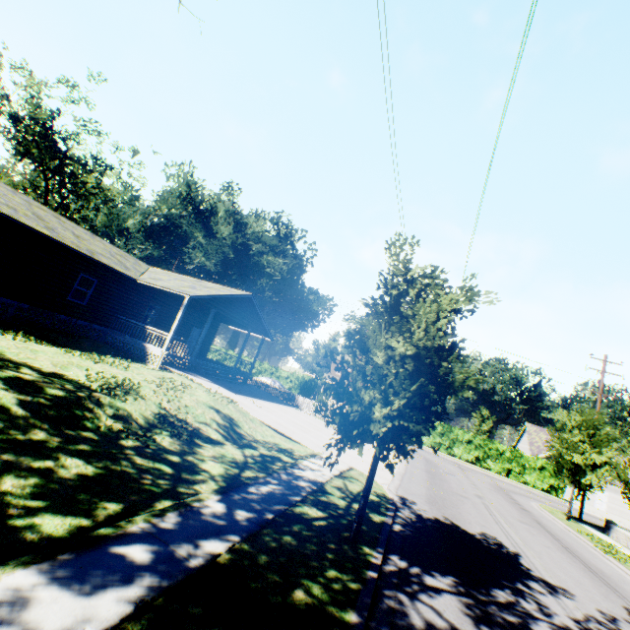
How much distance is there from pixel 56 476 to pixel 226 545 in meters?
2.99

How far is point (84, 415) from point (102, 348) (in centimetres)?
1178

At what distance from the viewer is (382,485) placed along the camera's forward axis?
11.8 metres

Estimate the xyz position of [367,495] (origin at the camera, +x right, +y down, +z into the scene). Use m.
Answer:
(1.10, 3.77, 6.58)

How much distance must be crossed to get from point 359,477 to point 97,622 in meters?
10.1

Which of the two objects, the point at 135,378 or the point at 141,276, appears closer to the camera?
the point at 135,378

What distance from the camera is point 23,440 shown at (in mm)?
5652

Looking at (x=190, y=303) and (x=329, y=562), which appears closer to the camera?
(x=329, y=562)

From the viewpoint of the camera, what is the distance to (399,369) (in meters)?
5.67

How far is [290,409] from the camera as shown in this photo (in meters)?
23.0

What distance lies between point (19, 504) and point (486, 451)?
137ft

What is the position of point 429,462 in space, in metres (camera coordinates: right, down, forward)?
(9.08, 11.65, 24.94)

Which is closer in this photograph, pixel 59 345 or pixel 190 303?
pixel 59 345

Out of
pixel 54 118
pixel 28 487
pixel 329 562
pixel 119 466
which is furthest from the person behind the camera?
pixel 54 118

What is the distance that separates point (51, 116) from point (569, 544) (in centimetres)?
5406

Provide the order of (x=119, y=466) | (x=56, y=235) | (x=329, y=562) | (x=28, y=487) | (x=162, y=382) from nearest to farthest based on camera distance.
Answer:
(x=28, y=487)
(x=329, y=562)
(x=119, y=466)
(x=162, y=382)
(x=56, y=235)

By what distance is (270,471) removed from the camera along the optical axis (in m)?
8.95

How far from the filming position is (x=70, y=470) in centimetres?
543

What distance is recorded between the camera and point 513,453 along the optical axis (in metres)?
35.2

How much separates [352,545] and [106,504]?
454 centimetres

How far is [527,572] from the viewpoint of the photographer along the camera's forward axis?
8547mm

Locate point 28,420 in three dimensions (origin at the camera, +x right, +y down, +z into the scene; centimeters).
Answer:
(-566, 209, 621)

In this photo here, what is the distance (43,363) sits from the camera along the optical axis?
923 cm
